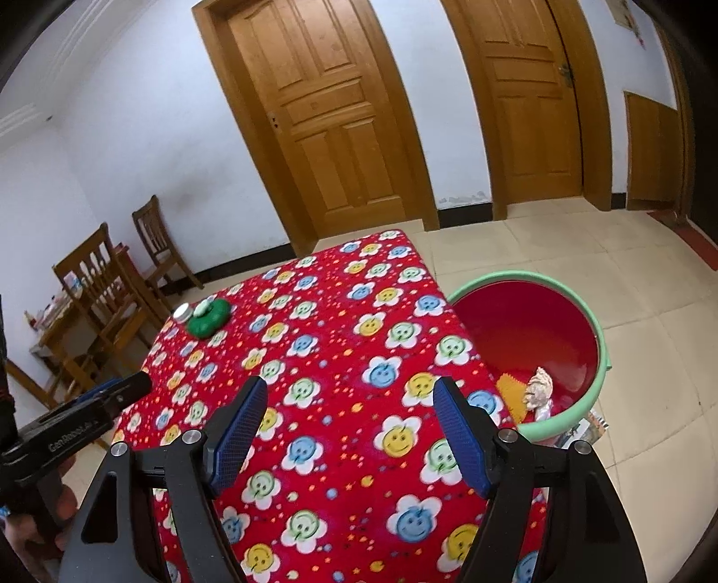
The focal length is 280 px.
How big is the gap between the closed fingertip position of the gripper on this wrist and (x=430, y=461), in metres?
0.113

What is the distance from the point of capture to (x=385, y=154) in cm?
153.6

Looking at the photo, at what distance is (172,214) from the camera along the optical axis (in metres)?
1.757

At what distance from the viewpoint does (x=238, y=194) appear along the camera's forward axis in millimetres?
1630

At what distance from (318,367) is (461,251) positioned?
4.186 feet

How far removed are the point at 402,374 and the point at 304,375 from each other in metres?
0.110

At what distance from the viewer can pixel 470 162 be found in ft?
4.265

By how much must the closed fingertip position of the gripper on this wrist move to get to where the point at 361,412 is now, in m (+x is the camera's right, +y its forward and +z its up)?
(0.007, 0.110, -0.059)

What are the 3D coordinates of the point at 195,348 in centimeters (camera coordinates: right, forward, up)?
(-26.9, 41.8, -7.2)

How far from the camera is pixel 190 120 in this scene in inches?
50.01

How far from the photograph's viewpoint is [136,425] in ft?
1.017

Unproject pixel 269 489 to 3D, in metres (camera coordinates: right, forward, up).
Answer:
(-0.074, 0.199, -0.162)

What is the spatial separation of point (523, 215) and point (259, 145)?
5.540 feet

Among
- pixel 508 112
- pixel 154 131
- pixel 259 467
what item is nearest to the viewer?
pixel 259 467

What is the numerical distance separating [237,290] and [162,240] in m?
1.932

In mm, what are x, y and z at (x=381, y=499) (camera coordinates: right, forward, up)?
(21, 171, -144)

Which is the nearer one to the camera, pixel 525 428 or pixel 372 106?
pixel 525 428

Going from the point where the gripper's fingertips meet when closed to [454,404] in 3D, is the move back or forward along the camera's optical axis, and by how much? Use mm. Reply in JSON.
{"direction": "back", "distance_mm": 40}

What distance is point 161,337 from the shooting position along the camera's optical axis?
500 mm

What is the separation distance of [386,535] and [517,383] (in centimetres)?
40.1

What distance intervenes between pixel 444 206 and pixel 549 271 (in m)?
0.741

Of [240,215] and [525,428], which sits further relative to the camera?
[240,215]

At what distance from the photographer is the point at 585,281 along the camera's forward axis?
91.1 cm

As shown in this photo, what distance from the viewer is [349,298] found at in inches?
14.93

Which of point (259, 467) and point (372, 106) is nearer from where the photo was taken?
point (259, 467)

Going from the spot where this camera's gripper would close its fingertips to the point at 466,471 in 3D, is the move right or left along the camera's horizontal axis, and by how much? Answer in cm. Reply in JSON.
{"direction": "right", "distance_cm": 3.5}

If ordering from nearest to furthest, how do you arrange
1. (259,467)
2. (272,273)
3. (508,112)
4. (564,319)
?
(259,467) < (564,319) < (272,273) < (508,112)
